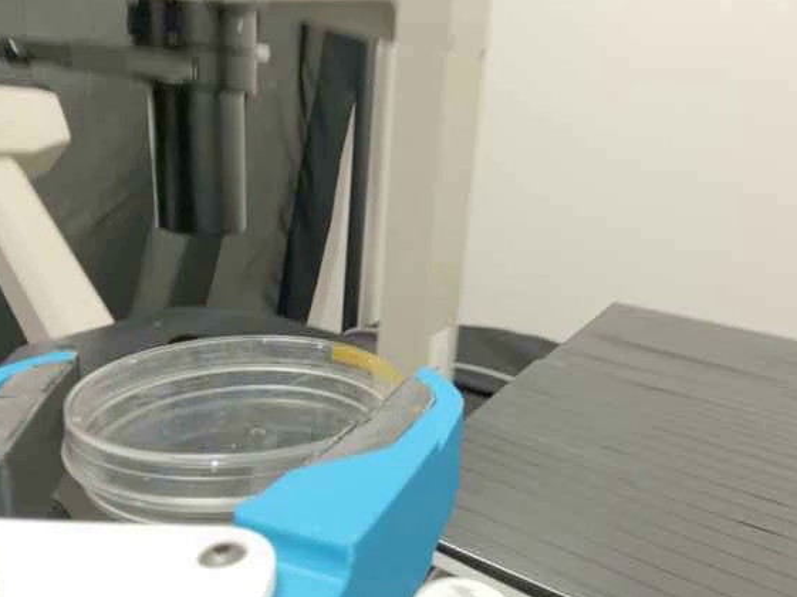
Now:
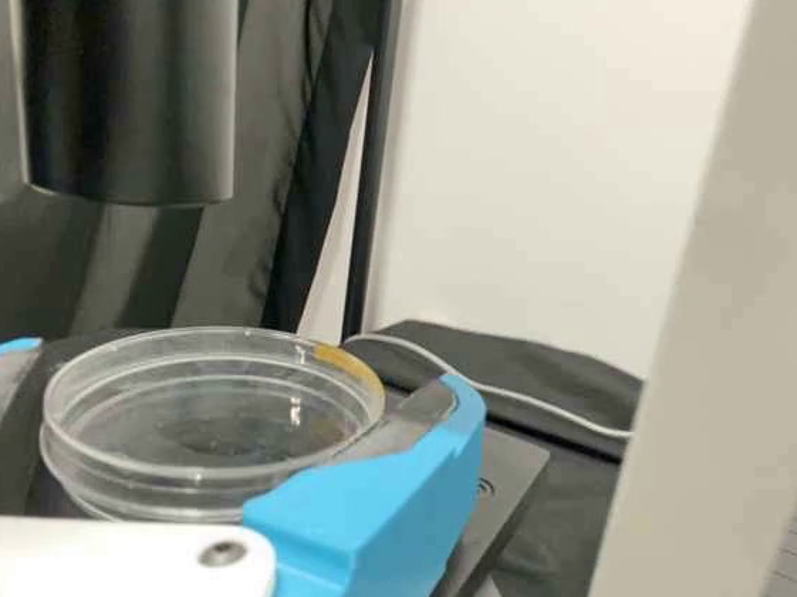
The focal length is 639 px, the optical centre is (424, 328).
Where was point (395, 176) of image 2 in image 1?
[379, 197]
